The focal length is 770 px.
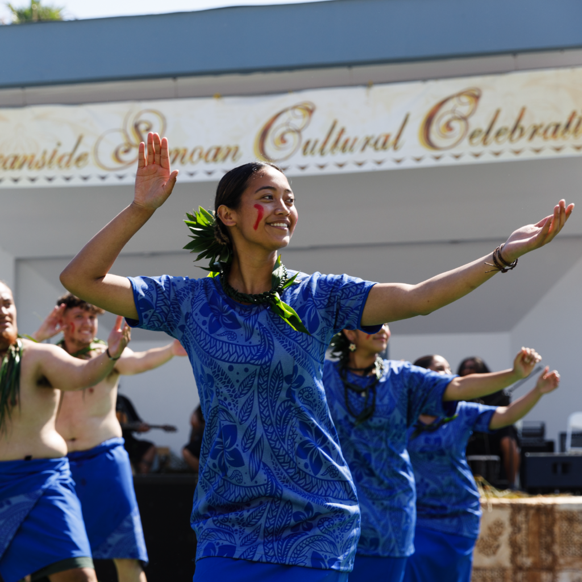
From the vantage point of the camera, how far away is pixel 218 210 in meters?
2.35

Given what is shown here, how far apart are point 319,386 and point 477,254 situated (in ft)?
31.1

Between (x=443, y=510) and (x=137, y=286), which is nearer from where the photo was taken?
(x=137, y=286)

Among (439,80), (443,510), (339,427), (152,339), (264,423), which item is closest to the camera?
(264,423)

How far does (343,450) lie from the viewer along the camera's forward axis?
3744mm

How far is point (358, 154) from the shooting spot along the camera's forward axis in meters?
9.21

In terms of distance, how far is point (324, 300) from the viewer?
2.19m

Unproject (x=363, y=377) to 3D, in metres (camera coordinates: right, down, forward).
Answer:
(0.37, 0.44, 3.93)

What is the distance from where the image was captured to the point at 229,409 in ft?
6.79

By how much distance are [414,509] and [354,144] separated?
20.1 feet

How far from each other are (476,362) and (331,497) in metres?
5.62

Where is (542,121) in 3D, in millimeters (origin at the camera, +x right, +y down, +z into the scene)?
(2857, -1927, 8781)

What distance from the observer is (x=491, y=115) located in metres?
8.88

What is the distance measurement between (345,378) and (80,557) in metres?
1.58

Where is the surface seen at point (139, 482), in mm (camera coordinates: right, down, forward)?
(-1240, 1570, 6328)

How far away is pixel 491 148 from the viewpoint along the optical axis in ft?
29.1

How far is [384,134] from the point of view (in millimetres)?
9133

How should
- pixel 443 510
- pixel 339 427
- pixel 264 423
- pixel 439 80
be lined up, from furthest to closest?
pixel 439 80, pixel 443 510, pixel 339 427, pixel 264 423

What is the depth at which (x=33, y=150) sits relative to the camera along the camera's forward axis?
9969mm

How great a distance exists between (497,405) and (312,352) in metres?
6.67

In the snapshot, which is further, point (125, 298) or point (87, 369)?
point (87, 369)

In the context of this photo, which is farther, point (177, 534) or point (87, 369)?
point (177, 534)

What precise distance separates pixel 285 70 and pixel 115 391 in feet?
19.1
